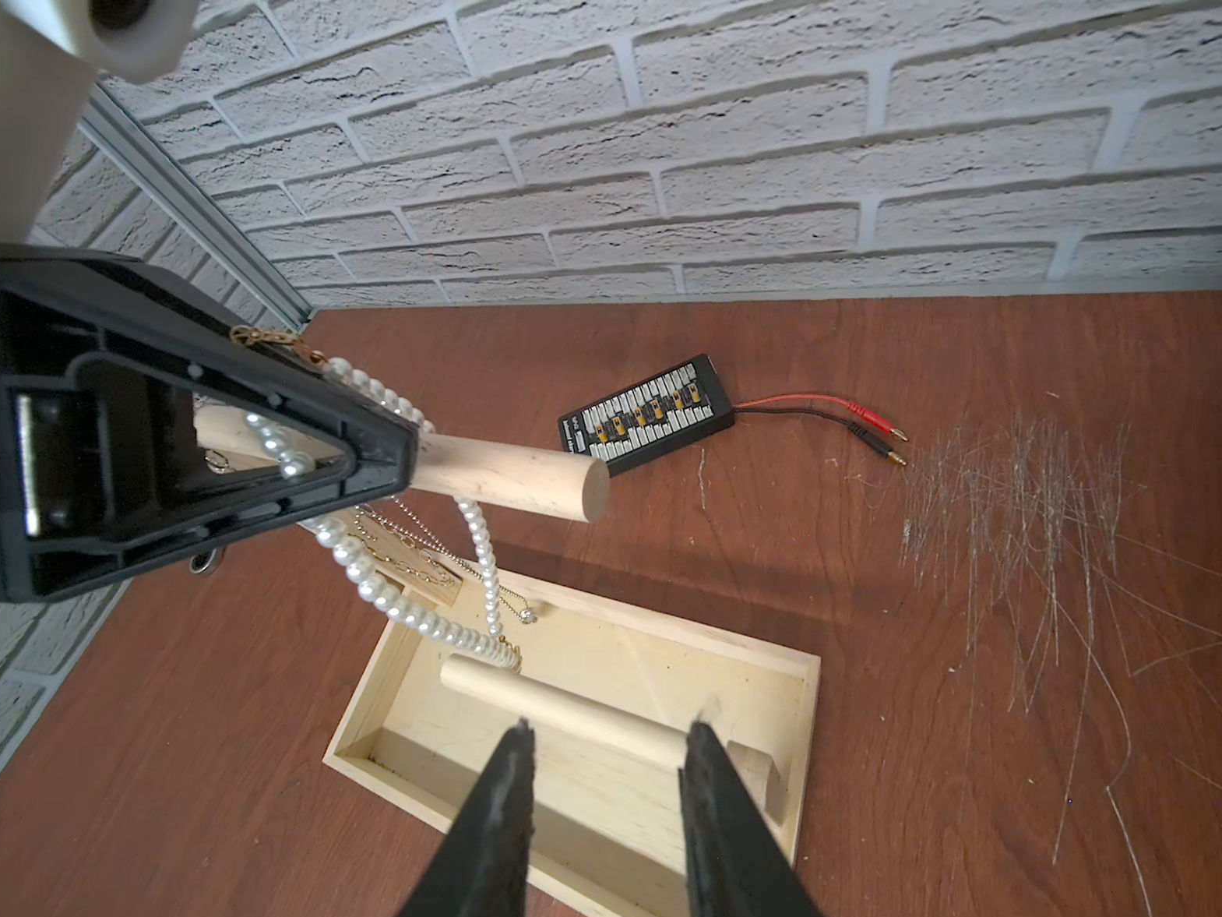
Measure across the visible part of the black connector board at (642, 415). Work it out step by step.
True size ≈ 6.7 cm
Edge pixels: (629, 386), (660, 455)
Apparent size = √((660 − 629)² + (455 − 386)²) = 76 px
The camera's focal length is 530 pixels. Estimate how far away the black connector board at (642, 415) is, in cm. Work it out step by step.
Depth = focal length × true size / apparent size = 530 × 6.7 / 76 = 46.7 cm
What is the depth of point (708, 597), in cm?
36.7
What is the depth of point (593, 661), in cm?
36.7
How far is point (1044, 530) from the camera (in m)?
0.32
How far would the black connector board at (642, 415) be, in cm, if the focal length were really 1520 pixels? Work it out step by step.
Depth = focal length × true size / apparent size = 1520 × 6.7 / 76 = 134.0 cm
